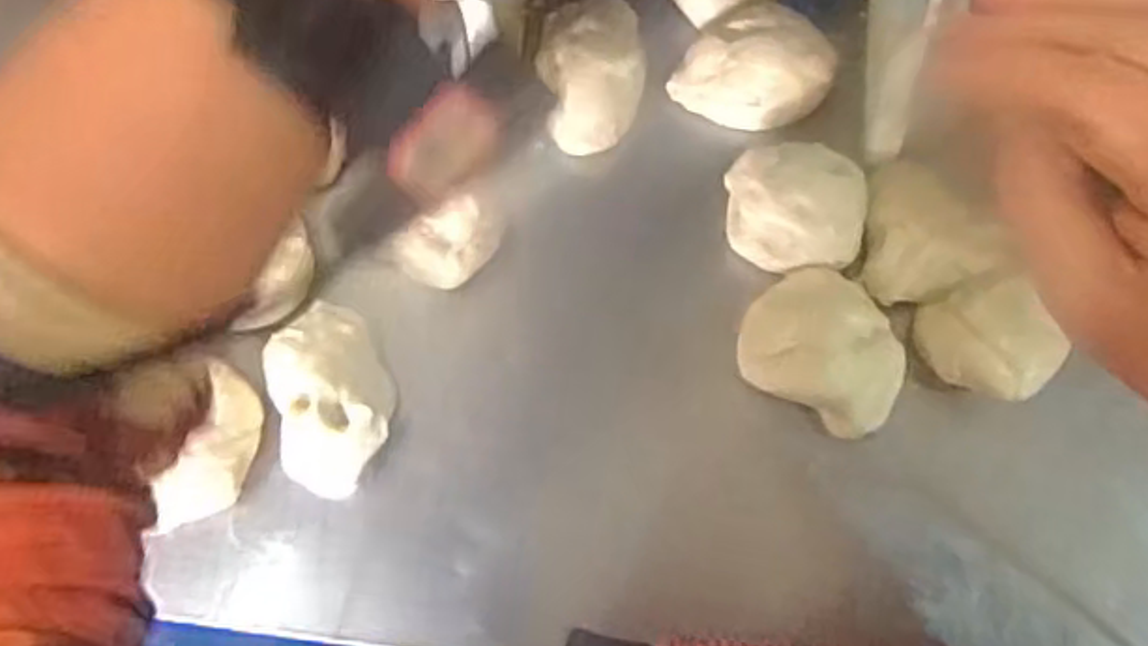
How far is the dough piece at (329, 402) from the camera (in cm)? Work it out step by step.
Opposite edges: (314, 305), (352, 496)
Real span ≈ 10.1 cm
Span in the image = √((352 − 314)² + (496 − 305)²) = 195 px
Focal length ≈ 1090 px
Depth = focal length × real span ÷ span in the image = 1090 × 10.1 ÷ 195 = 56.5 cm
